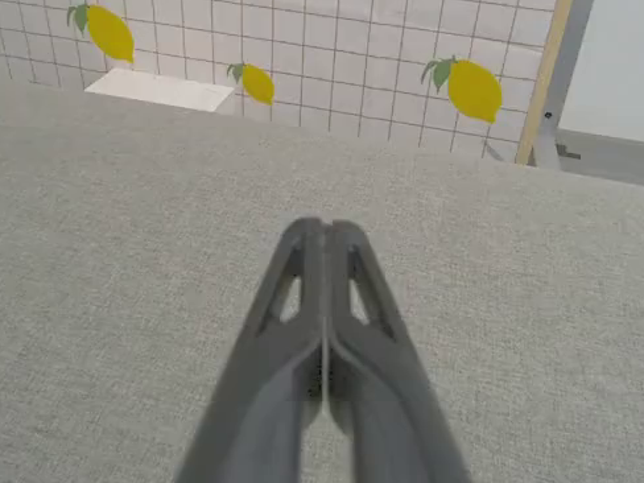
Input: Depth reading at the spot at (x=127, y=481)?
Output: about 254 mm
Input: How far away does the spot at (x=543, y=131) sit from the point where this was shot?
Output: about 1067 mm
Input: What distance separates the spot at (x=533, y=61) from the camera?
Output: about 896 mm
